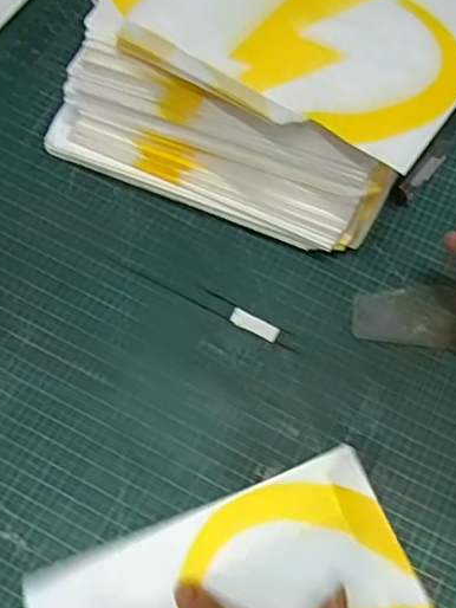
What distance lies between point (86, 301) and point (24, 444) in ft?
0.28

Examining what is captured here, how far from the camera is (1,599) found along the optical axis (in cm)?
32.0

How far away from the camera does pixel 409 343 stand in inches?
15.04

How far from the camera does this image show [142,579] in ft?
1.06

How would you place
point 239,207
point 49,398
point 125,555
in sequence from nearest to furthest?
1. point 125,555
2. point 49,398
3. point 239,207

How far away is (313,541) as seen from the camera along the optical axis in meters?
0.33

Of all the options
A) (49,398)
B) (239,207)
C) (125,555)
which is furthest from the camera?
(239,207)

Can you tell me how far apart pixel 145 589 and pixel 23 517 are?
7.1 centimetres

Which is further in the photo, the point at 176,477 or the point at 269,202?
the point at 269,202

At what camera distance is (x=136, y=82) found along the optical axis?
15.27 inches

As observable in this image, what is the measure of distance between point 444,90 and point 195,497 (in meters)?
0.26

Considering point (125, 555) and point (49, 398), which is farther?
point (49, 398)

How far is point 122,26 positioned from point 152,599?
0.992 feet

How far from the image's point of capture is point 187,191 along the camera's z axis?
40.9 cm

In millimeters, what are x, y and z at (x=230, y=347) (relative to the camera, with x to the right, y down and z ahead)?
(2, 24, 378)

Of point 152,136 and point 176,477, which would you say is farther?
point 152,136

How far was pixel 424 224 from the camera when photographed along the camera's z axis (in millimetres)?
419

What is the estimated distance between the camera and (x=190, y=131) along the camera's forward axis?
398mm

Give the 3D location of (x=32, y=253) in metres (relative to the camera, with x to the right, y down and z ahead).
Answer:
(-0.113, -0.029, 0.399)

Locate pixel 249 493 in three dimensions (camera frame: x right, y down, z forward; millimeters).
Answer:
(11, 96, 341)

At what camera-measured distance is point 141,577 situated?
1.062ft

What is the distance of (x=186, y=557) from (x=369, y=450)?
4.30 inches

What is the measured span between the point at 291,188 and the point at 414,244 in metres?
0.09
